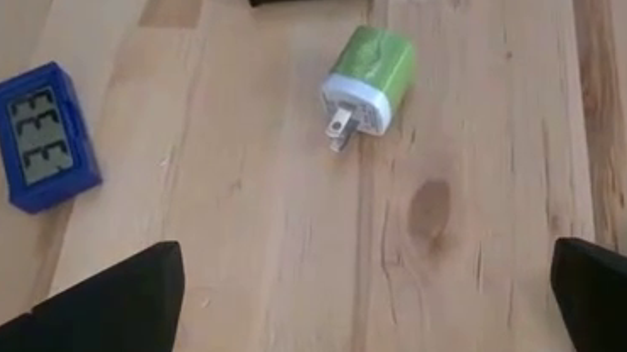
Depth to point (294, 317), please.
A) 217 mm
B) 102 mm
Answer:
A
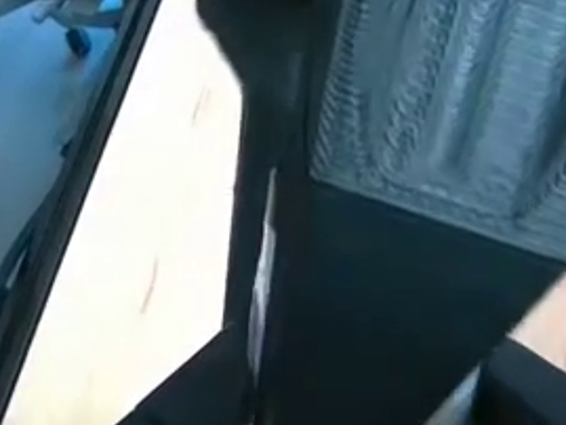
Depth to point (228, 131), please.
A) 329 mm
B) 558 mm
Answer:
A
